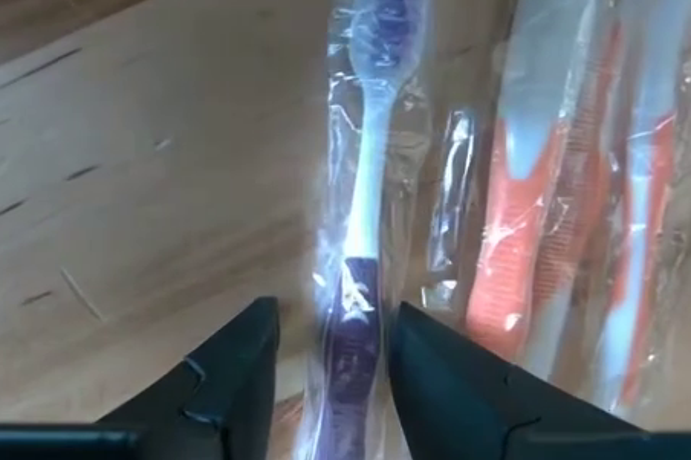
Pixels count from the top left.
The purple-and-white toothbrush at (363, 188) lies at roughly ten centimetres from the camera.
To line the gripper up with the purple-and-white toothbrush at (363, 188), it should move one centimetre to the right and three centimetres up.
